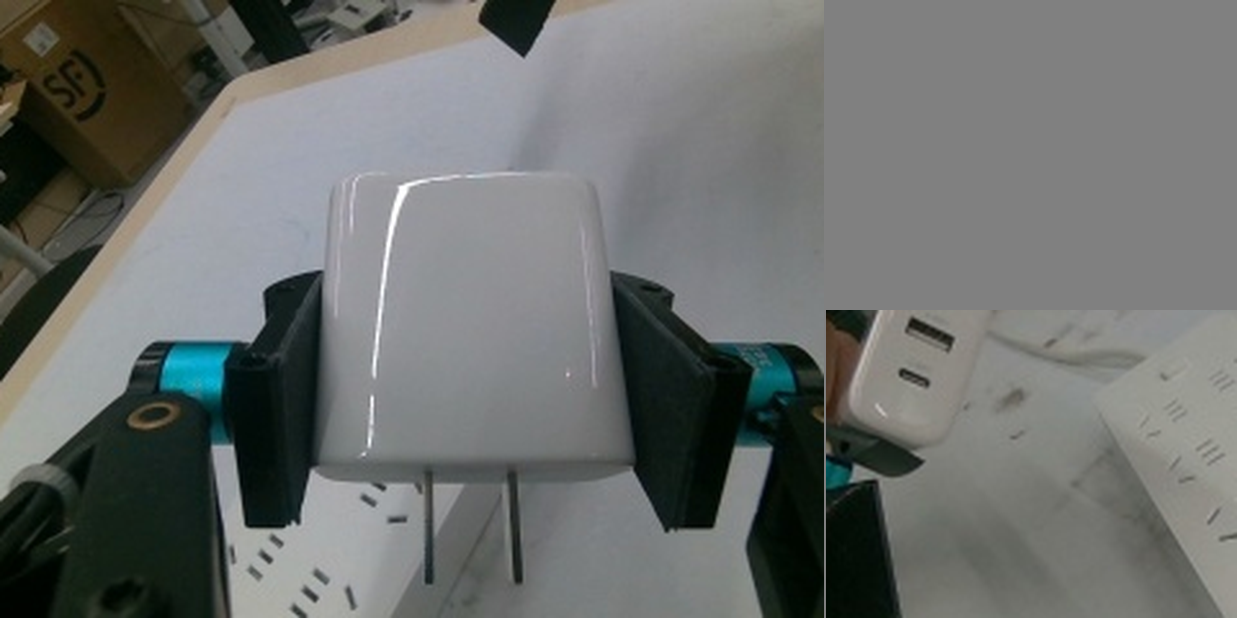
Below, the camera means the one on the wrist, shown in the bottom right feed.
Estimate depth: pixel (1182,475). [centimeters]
25.9 centimeters.

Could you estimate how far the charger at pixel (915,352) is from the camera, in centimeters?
17.9 centimeters.

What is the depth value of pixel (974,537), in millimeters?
374 millimeters.

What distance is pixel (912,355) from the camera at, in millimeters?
178 millimeters.

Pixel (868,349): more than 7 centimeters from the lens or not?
Yes.

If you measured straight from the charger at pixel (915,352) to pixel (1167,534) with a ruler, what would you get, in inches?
5.9 inches.

